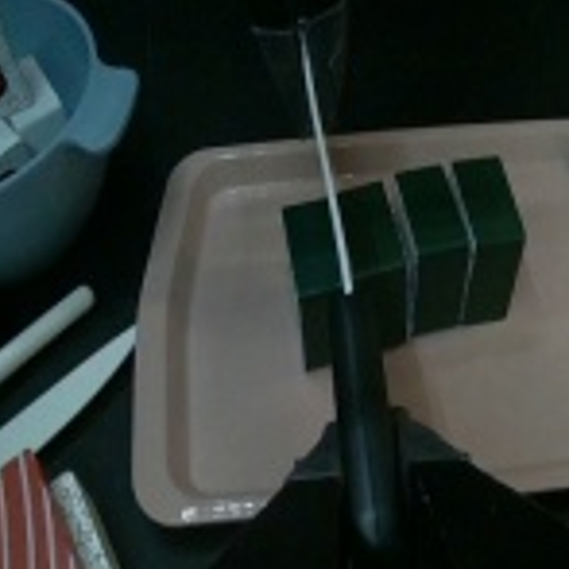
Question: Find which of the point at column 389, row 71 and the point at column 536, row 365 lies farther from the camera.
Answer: the point at column 389, row 71

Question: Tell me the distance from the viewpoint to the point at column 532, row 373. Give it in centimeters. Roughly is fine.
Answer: 25 cm

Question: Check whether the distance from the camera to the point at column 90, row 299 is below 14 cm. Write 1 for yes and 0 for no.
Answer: 0

